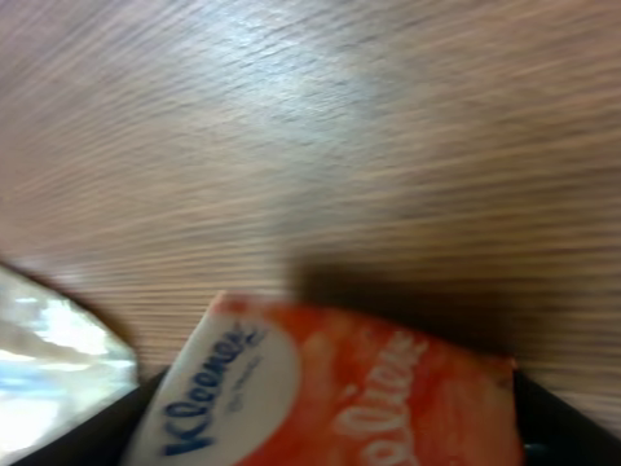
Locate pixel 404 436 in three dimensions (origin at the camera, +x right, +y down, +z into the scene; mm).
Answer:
(16, 34, 69)

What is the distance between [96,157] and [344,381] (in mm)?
104

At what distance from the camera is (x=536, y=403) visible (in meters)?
0.072

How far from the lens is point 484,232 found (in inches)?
3.17

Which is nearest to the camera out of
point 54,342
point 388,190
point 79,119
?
point 388,190

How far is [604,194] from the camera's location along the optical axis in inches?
2.61

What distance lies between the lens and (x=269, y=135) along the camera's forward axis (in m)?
0.096

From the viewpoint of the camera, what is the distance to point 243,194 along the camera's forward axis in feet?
0.357

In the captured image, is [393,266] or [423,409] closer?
[423,409]

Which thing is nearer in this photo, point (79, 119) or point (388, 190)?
point (388, 190)

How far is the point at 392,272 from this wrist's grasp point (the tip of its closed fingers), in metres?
0.028

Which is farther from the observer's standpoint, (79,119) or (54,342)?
(54,342)

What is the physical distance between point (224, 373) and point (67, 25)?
0.322 ft

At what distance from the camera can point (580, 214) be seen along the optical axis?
70 millimetres

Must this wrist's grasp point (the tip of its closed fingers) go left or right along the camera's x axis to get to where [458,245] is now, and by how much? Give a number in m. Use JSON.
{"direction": "right", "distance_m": 0.023}

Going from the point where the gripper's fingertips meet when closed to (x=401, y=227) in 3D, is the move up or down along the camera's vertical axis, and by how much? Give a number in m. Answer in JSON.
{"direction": "up", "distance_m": 0.036}

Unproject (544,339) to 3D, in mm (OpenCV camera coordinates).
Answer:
(49, 23, 85)

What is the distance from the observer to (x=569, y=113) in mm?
64

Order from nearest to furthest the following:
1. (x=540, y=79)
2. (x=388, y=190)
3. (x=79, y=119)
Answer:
(x=540, y=79)
(x=388, y=190)
(x=79, y=119)

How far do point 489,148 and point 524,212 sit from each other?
14 mm

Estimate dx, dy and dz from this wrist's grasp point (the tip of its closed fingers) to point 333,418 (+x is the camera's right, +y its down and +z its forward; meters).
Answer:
(-0.003, -0.003, -0.024)

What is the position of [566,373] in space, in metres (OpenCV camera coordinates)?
(0.055, 0.030, 0.086)

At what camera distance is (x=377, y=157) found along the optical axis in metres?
0.085

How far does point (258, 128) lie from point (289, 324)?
4.4cm

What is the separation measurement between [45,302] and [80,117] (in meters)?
0.100

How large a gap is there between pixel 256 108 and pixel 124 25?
39mm

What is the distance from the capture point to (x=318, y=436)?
0.068 meters
